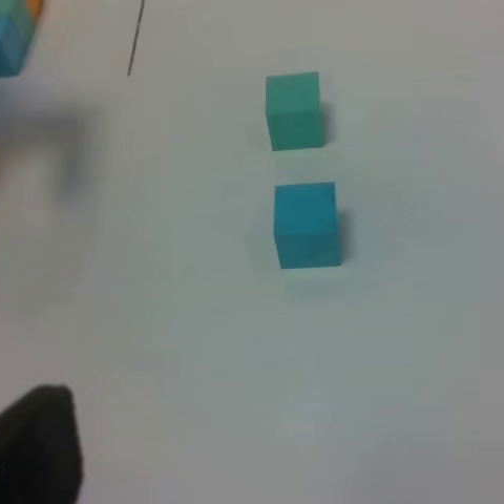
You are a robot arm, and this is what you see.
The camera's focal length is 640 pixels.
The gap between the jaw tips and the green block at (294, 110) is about 34 centimetres.
